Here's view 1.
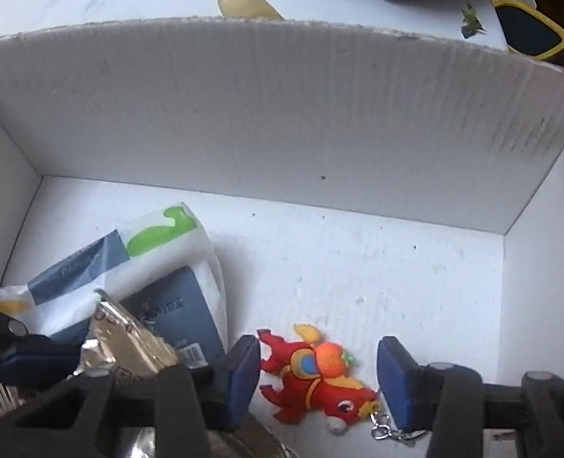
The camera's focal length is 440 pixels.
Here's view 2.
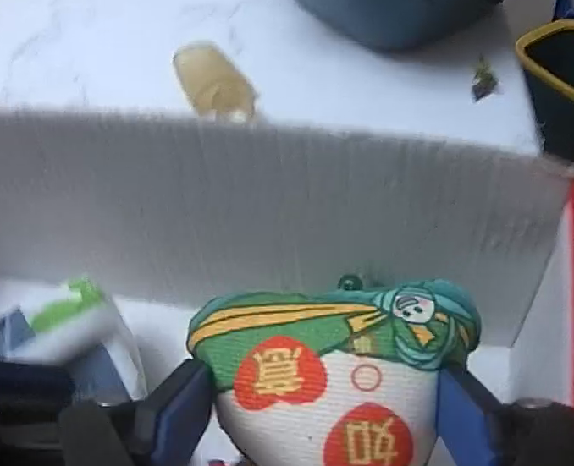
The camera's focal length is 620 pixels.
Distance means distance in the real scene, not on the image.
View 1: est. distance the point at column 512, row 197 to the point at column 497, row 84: 2.6 inches
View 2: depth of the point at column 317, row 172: 7.8 inches
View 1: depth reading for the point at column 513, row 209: 7.4 inches
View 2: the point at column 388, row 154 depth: 7.3 inches
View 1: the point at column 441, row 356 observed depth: 7.4 inches
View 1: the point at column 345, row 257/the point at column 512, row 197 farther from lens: the point at column 345, row 257
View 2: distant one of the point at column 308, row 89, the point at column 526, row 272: the point at column 308, row 89
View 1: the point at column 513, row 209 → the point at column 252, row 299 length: 5.1 inches
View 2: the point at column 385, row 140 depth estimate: 7.1 inches
